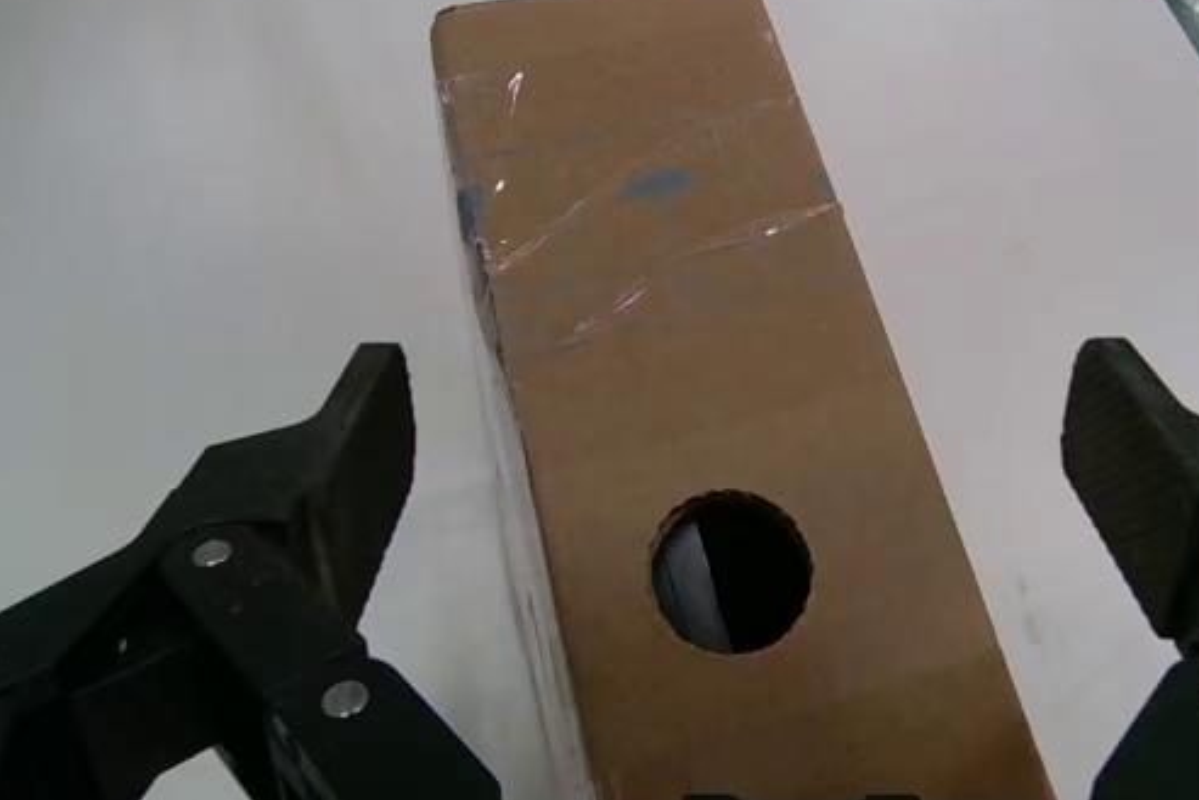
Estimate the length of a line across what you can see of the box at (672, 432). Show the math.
True size ≈ 4.9 cm
Endpoints: (526, 467), (902, 378)
Size in pixels = √((902 − 526)² + (467 − 378)²) = 386 px
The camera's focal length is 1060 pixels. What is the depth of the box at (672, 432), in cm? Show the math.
Depth = focal length × true size ÷ size in pixels = 1060 × 4.9 ÷ 386 = 13.5 cm
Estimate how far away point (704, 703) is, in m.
0.12
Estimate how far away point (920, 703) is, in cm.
12.1
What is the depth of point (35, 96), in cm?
41.9
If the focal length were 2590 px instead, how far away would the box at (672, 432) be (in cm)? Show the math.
Depth = focal length × true size ÷ size in pixels = 2590 × 4.9 ÷ 386 = 32.9 cm
